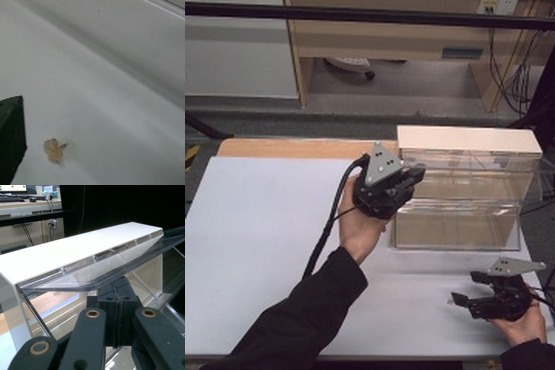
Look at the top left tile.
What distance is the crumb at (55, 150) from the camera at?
It's 12.8 cm away.
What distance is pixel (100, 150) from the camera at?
It's 13.1 cm away.
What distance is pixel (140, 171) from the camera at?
It's 12.3 cm away.
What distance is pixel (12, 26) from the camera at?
It's 18.5 cm away.
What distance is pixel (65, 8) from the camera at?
It's 18.8 cm away.
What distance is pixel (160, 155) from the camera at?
It's 12.6 cm away.
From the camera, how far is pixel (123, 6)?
Approximately 18.2 cm.
